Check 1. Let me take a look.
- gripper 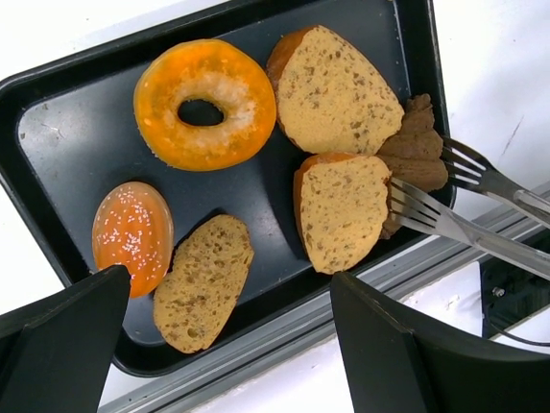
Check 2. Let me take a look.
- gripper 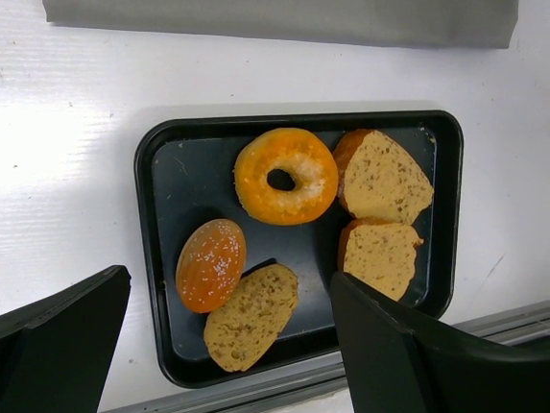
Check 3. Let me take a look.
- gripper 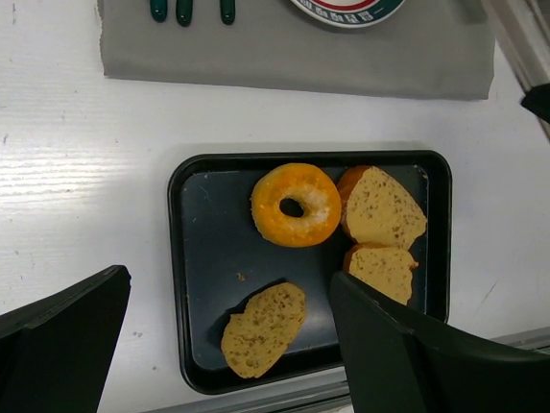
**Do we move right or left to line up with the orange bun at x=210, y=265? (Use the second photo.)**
left

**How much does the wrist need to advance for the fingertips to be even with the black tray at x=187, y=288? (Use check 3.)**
about 0.116 m

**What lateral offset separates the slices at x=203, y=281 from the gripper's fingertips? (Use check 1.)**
0.025 m to the left

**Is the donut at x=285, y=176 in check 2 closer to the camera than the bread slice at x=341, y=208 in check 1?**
no

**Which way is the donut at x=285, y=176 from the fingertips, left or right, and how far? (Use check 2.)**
0.044 m to the right

